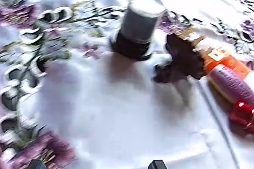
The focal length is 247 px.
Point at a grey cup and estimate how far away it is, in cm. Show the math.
Position in the image: (140, 28)
Edge pixels: (122, 21), (153, 34)
Size in the image = √((153 - 122)² + (34 - 21)²) = 34 px
Real size ≈ 3.9 cm
Depth = focal length × real size / size in the image = 247 × 3.9 / 34 = 28.3 cm
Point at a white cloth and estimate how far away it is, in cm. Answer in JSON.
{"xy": [134, 140], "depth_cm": 22.4}
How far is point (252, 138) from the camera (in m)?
0.249
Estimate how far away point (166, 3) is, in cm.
38.5
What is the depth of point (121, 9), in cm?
35.1
